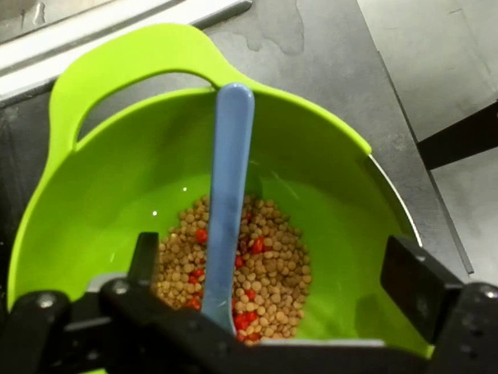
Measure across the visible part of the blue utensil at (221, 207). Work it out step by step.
True size ≈ 1.6 cm
Opposite edges: (210, 207), (241, 209)
Apparent size = sqrt((241 - 210)^2 + (209 - 207)^2) = 31 px
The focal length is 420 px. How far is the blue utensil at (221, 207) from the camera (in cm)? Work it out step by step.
Distance = focal length * true size / apparent size = 420 * 1.6 / 31 = 21.7 cm
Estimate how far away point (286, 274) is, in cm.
25.1
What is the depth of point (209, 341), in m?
0.087
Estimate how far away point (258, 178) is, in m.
0.257
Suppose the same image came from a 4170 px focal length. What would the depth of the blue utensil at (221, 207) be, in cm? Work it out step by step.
Distance = focal length * true size / apparent size = 4170 * 1.6 / 31 = 215.2 cm
